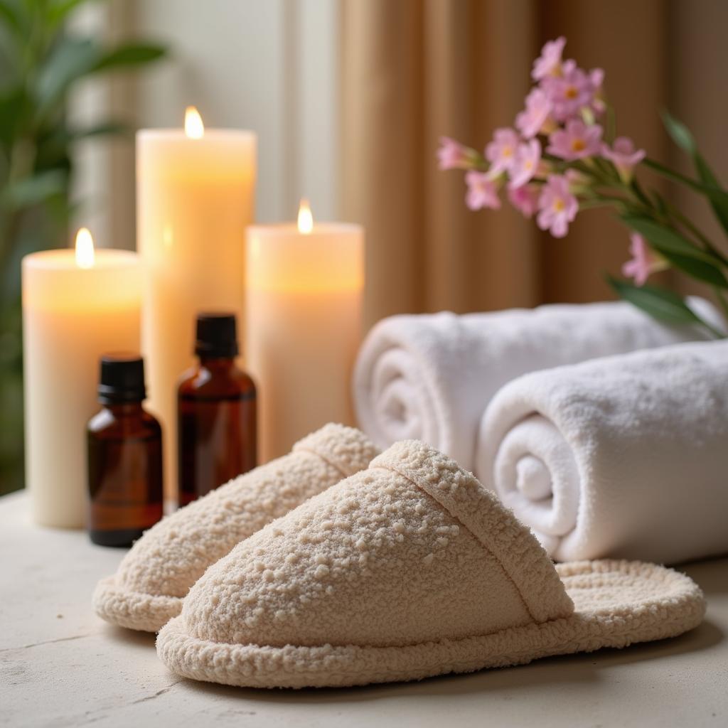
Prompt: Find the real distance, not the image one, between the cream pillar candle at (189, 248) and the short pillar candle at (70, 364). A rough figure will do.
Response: 10 cm

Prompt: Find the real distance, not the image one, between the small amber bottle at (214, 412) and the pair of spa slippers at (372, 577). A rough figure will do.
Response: 23 cm

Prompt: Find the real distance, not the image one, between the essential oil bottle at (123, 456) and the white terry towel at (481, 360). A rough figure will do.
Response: 20 cm

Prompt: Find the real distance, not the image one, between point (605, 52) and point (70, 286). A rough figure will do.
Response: 46 cm

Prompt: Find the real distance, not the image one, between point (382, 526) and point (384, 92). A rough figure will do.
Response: 53 cm

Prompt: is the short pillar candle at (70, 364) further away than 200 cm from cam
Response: nope

